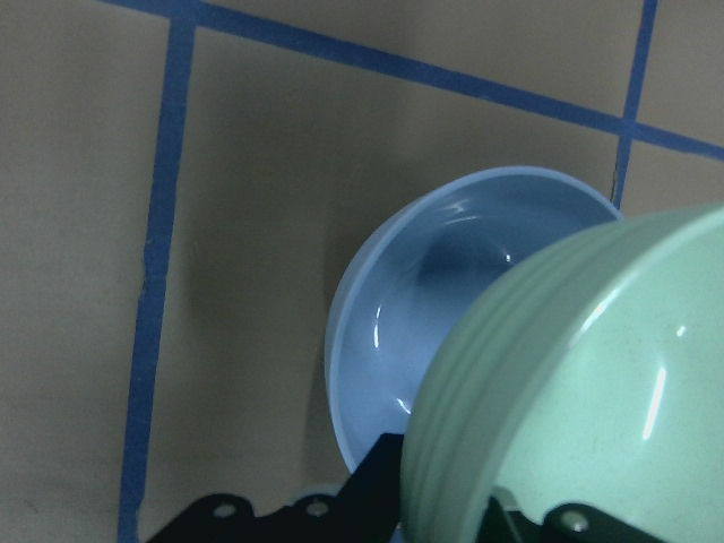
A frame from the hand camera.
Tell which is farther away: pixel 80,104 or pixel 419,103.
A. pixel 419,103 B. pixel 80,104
A.
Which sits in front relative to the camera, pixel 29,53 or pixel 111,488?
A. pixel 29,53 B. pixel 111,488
A.
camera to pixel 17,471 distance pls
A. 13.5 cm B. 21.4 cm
B.
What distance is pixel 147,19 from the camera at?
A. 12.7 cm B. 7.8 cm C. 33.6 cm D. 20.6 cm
D.
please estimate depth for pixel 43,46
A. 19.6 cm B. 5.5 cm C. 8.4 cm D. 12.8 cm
A.
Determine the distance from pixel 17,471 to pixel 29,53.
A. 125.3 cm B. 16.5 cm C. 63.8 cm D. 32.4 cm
B.
